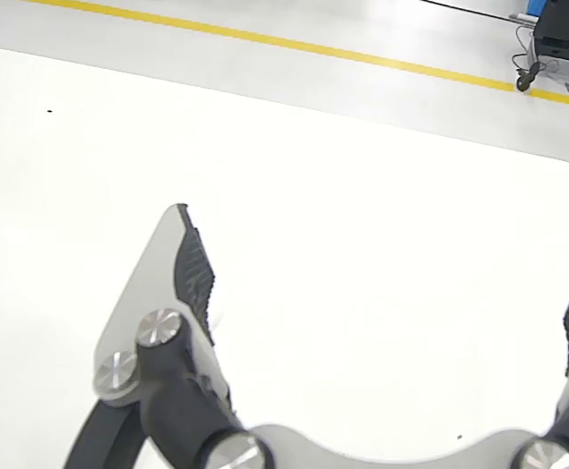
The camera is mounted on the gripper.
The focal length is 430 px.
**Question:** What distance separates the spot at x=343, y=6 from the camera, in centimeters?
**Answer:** 200.3 centimeters.

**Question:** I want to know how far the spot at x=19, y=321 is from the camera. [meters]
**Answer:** 0.321 meters.

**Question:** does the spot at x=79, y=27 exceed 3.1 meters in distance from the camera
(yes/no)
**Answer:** No.

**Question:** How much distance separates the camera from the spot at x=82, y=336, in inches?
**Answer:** 12.3 inches.

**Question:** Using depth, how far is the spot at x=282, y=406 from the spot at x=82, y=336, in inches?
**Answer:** 5.4 inches.

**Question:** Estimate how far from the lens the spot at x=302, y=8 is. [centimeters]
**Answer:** 199.2 centimeters.

